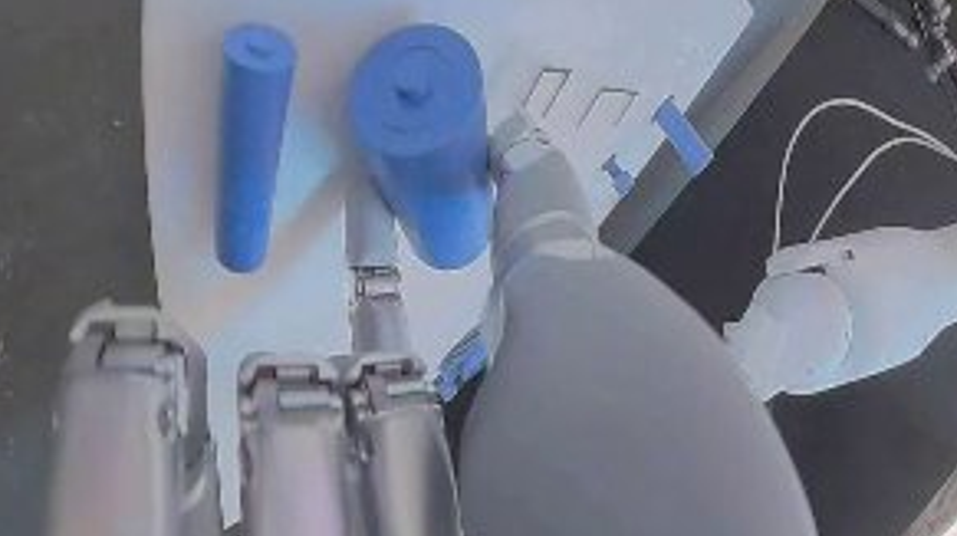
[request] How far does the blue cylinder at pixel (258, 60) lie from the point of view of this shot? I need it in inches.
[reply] 2.8 inches
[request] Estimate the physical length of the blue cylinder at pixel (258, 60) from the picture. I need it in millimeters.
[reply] 49 millimeters
